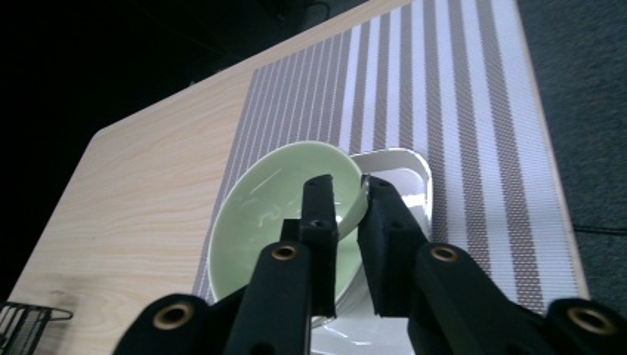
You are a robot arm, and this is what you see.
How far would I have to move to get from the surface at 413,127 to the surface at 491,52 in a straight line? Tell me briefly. Roughly 8.3 cm in a straight line.
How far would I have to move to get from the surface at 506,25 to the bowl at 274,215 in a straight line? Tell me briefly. Roughly 23.7 cm in a straight line.
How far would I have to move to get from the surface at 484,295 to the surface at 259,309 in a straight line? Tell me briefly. Roughly 4.0 cm in a straight line.
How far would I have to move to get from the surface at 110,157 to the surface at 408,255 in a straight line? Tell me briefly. Roughly 67.4 cm in a straight line.
